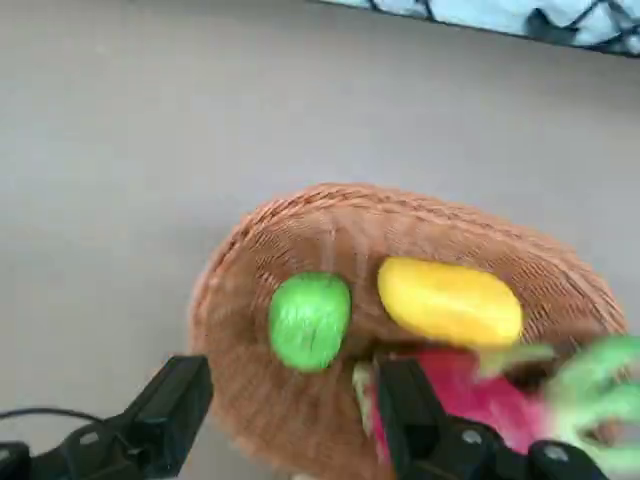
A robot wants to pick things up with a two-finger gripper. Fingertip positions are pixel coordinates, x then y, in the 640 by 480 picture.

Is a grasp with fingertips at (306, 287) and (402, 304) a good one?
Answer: No

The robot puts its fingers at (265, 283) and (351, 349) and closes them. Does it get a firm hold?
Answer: Yes

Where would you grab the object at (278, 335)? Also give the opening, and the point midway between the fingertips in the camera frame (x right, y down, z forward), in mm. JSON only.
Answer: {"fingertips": [[257, 301], [360, 329]], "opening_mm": 85, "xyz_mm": [-11, 58, 311]}

